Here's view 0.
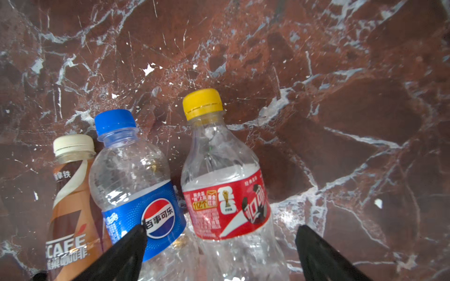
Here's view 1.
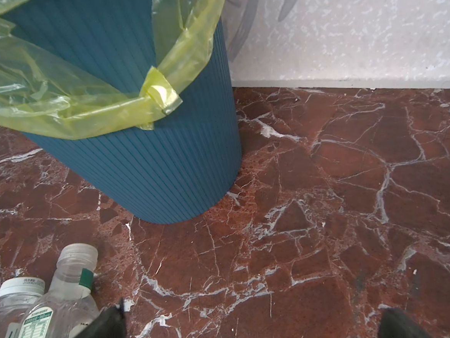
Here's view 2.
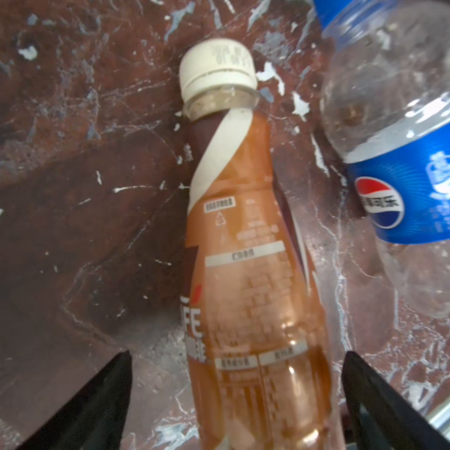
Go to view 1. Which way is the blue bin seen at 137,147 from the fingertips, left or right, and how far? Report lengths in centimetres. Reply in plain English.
I'd say 9.4 cm to the left.

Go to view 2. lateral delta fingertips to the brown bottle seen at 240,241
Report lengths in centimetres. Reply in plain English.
0.2 cm to the right, roughly.

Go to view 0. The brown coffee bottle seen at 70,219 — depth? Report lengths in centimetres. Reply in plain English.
Maybe 14.0 cm.

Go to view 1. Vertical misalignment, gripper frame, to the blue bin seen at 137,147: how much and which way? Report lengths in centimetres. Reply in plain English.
Moving 0.4 cm up aligns it.

